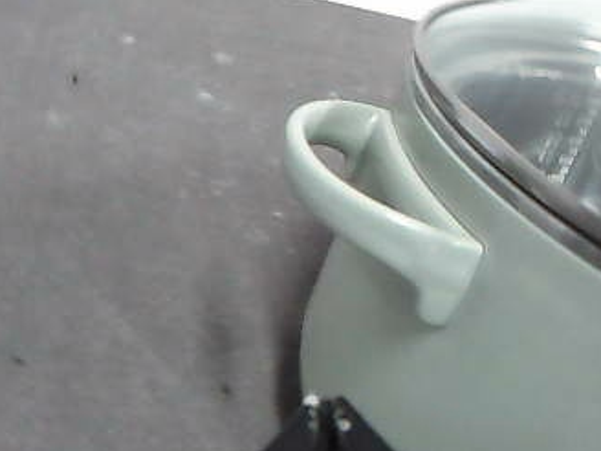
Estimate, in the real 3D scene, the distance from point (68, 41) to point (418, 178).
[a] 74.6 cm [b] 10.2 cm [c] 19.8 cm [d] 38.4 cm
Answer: [d]
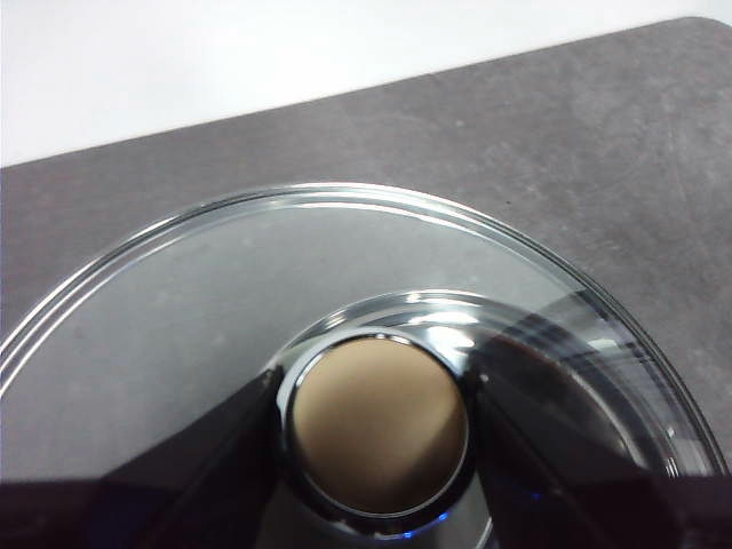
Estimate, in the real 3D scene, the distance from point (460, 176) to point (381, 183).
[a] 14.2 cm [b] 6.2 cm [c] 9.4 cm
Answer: [c]
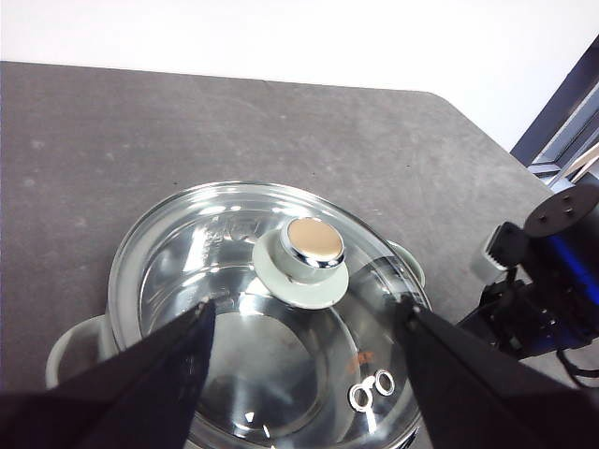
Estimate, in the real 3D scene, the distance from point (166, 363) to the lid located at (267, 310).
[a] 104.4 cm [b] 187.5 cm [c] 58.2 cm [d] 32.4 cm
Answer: [d]
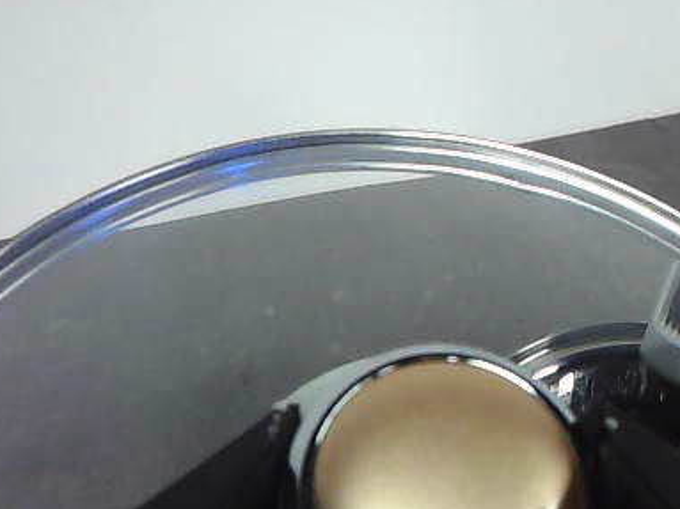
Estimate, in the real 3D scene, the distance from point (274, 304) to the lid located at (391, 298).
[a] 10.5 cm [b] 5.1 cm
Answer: [a]
